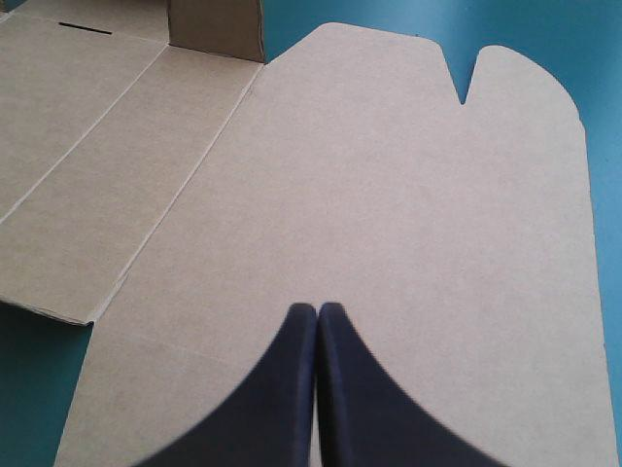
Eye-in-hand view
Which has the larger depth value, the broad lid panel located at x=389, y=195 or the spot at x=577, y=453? the broad lid panel located at x=389, y=195
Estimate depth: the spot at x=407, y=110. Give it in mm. 417 millimeters
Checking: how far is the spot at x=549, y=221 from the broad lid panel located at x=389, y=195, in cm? 11.3 centimeters
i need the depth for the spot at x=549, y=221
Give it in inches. 13.4 inches
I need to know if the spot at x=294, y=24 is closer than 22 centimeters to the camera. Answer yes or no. no
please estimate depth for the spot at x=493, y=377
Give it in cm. 26.6 centimeters
